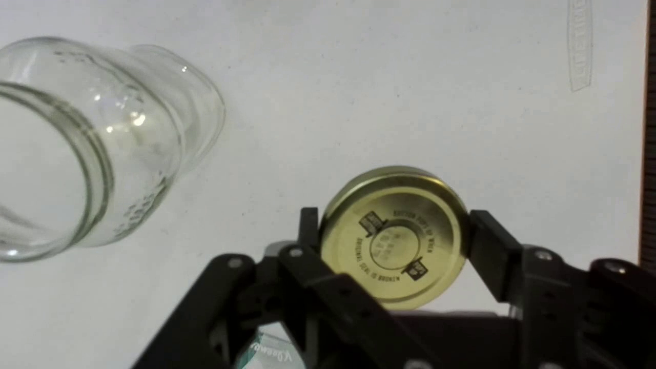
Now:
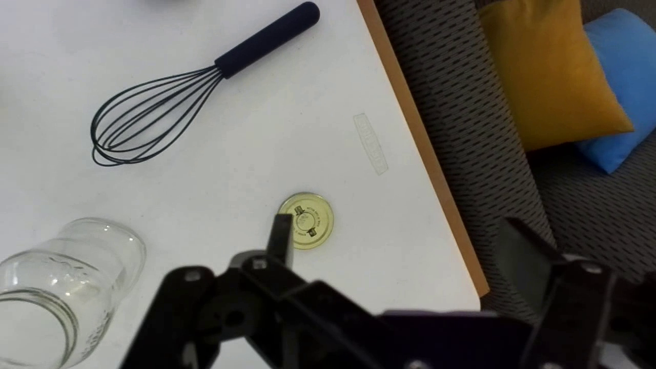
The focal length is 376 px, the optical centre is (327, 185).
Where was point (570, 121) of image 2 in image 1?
out of view
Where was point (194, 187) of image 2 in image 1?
[308, 42]
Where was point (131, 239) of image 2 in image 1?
[210, 92]
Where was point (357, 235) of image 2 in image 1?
[508, 173]
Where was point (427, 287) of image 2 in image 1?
hidden
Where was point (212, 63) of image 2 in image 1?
out of view
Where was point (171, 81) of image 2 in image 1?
out of view
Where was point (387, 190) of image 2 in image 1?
[574, 119]
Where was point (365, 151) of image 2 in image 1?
[566, 50]
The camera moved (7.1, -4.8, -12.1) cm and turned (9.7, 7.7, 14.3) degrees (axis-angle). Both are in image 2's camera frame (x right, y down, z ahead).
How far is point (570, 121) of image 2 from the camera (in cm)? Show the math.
Match in image 1: out of view, so can't triangulate
Depth ≈ 64.4 cm
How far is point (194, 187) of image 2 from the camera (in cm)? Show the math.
Match in image 1: (308, 42)
Lens distortion: small
Corrected for the turn = (308, 42) rotated by (-9.7, -7.7, -14.3) degrees = (233, 123)
Shift in y = 123 − 187 = -64 px
Pixels from centre = 123 − 185 = -62 px
Depth = (focal length × move down − pixels from centre × move ahead) ÷ shift = (376 × (-4.8) − (-62) × (-12.1)) ÷ (-64) = (-1804.8 − 750.2) ÷ (-64) = -2555 ÷ (-64) = 39.9 cm
